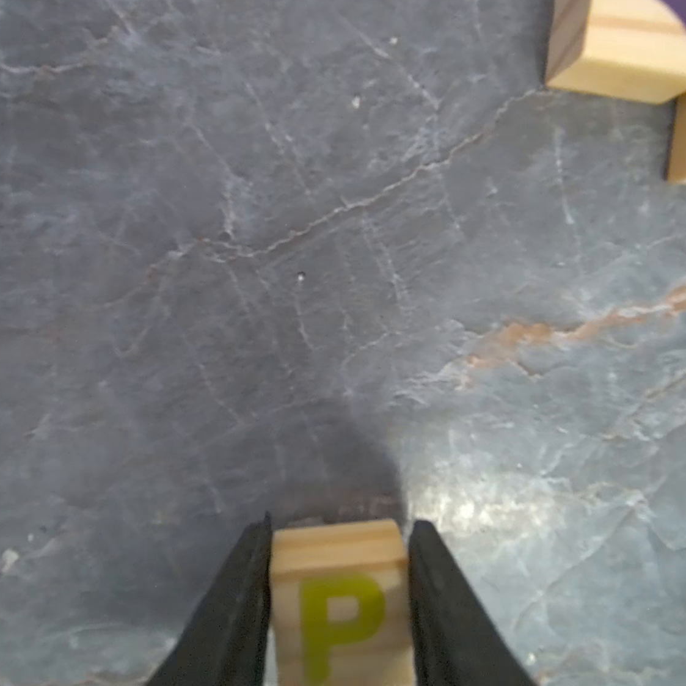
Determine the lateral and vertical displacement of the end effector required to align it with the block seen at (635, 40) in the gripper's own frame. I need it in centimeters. 6.3 to the right / 9.7 up
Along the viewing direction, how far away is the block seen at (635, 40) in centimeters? 8.3
